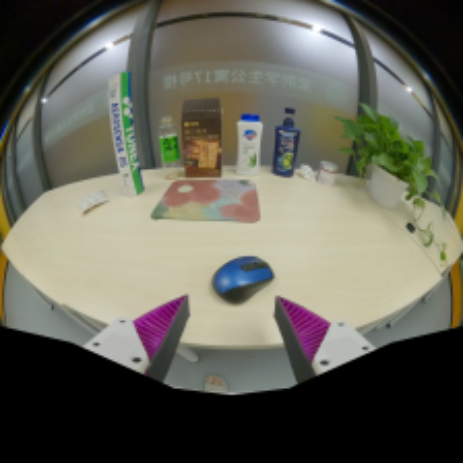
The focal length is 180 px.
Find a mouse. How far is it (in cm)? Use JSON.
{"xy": [240, 278], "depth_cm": 23.5}
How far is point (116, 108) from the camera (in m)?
0.302
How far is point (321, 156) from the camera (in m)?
0.699
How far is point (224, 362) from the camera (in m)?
0.752
